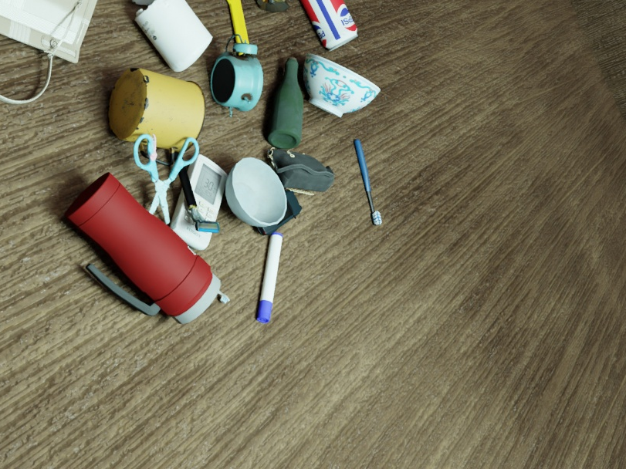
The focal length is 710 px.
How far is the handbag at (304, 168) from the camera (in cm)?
115.3
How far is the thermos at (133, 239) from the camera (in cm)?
87.0
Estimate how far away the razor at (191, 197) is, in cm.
96.8
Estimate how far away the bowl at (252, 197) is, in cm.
103.9
